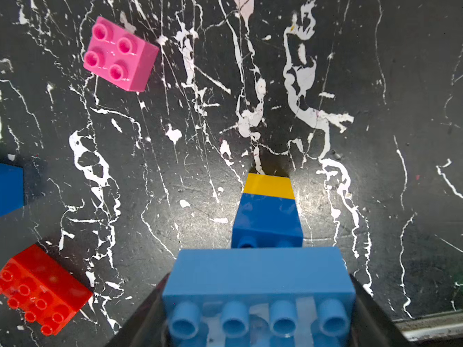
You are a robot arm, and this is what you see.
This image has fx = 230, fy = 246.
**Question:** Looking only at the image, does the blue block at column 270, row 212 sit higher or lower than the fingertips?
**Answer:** In the image, the blue block at column 270, row 212 appears higher than the fingertips.

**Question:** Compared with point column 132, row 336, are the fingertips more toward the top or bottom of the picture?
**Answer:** The fingertips are nearer the top of the picture than point column 132, row 336.

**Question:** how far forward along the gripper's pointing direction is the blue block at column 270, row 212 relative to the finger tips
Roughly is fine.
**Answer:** It's 4 cm.

